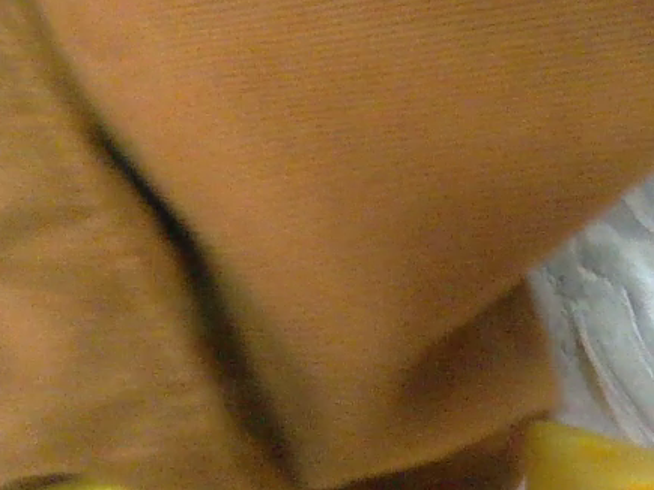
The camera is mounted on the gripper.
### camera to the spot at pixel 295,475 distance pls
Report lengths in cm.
8.7 centimetres

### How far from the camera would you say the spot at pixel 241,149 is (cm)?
7.6 centimetres

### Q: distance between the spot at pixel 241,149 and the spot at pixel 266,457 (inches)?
1.7 inches

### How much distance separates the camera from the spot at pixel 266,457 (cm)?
8.5 centimetres

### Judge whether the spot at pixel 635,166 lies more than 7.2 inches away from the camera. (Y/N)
N

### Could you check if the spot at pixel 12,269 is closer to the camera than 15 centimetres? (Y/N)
Y

